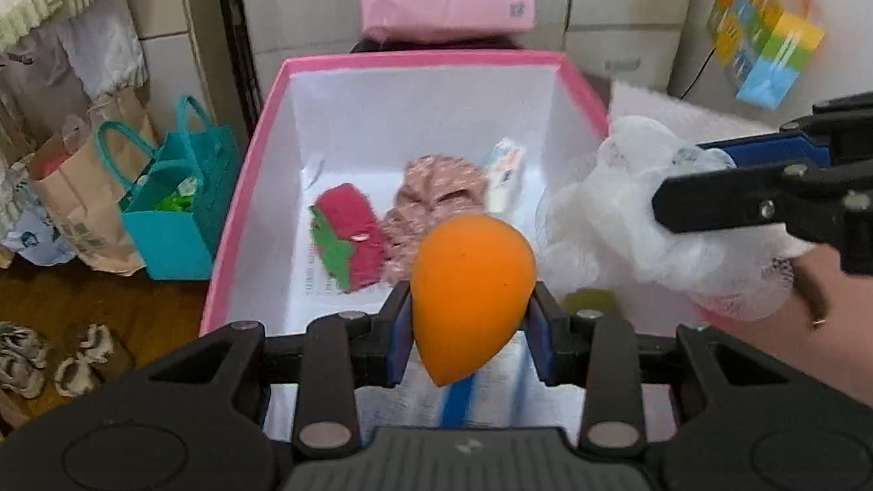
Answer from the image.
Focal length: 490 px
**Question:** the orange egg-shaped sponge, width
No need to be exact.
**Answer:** about 33 millimetres

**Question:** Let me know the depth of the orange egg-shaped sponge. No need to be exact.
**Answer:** about 132 millimetres

